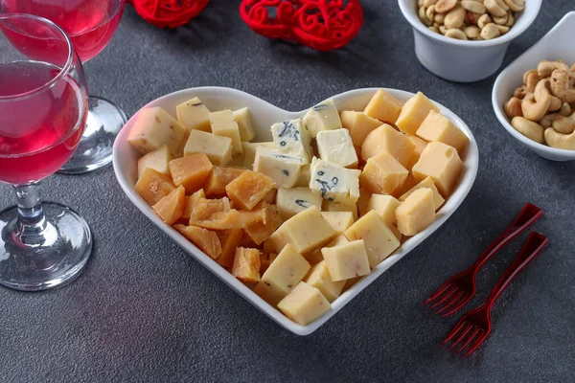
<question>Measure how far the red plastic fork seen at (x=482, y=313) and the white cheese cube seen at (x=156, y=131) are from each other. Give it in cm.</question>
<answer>23.4</answer>
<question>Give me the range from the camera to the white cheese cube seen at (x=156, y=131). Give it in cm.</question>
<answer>74.0</answer>
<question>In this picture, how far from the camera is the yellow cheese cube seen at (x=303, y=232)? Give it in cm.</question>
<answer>69.8</answer>
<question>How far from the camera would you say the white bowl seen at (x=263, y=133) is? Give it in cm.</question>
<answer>78.4</answer>
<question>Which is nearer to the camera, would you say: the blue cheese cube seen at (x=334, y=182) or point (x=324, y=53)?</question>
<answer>blue cheese cube seen at (x=334, y=182)</answer>
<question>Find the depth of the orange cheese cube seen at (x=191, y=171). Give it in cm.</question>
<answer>71.9</answer>
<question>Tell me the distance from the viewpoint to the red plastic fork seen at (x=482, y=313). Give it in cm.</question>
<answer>73.1</answer>
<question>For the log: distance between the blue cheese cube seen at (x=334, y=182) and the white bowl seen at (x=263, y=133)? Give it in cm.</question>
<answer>8.5</answer>
